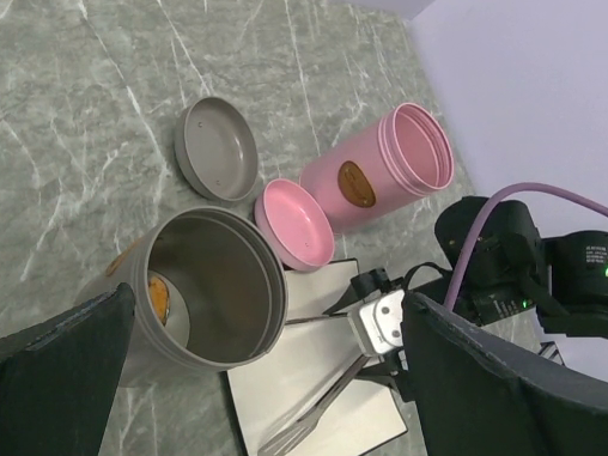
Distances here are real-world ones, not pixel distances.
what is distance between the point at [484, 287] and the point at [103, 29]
45.4 centimetres
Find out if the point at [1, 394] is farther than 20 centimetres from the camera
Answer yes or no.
no
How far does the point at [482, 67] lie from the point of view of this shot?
91.9 centimetres
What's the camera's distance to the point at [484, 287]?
40.4 centimetres
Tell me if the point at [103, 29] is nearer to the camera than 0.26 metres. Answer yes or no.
no
